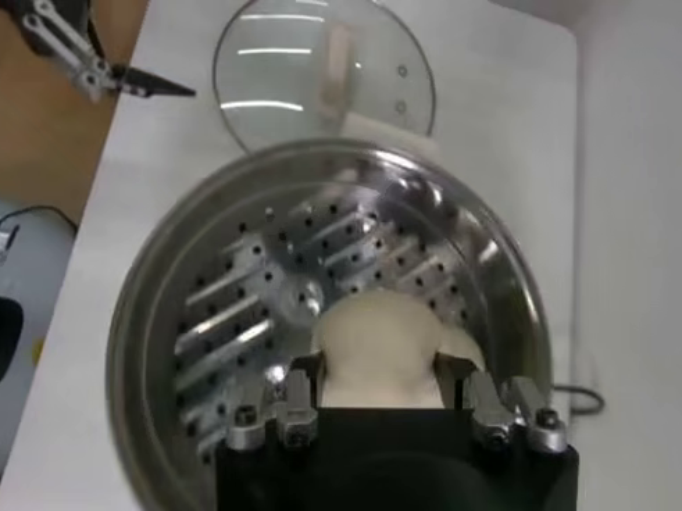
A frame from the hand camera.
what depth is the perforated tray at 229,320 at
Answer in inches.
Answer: 14.0 inches
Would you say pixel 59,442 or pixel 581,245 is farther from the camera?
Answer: pixel 581,245
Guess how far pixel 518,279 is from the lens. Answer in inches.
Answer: 12.7 inches
